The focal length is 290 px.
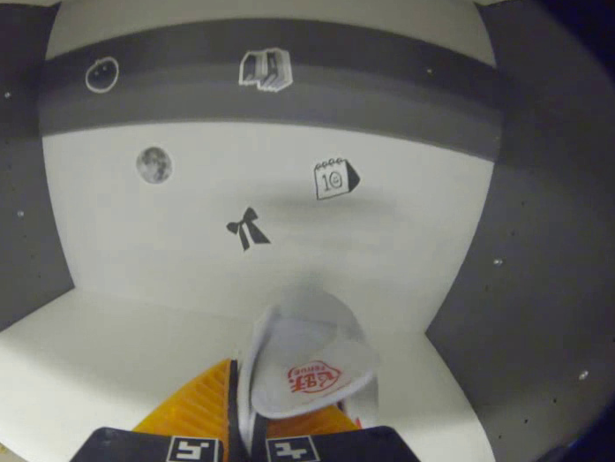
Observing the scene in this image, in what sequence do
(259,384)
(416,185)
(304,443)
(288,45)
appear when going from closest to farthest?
1. (304,443)
2. (259,384)
3. (288,45)
4. (416,185)

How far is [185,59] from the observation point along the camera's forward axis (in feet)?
0.626

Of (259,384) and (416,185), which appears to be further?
(416,185)

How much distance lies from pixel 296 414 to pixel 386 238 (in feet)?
0.697

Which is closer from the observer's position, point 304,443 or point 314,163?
point 304,443

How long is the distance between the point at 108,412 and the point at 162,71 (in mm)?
331

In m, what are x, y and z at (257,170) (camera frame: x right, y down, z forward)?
(-0.042, -0.060, 0.240)

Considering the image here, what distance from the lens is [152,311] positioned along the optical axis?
292 millimetres

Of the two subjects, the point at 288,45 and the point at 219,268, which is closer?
the point at 288,45

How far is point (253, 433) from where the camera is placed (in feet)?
0.229

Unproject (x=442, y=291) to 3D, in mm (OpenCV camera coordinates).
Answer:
(164, 74, 301)

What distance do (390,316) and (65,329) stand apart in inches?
14.91

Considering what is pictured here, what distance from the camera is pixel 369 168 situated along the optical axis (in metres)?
0.242

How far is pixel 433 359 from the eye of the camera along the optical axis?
0.278 m

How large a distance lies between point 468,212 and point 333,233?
147 millimetres

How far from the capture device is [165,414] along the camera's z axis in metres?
0.072

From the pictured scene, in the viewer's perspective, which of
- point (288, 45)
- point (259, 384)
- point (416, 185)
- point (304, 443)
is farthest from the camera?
point (416, 185)

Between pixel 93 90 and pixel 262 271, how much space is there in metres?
0.284

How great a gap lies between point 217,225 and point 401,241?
18.2 centimetres

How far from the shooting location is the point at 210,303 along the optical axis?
0.990 feet

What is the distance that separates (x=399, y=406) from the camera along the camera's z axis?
0.202 meters

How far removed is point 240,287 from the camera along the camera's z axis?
0.292 metres

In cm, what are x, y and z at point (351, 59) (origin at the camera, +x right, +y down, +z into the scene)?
(4.8, -16.4, 19.9)
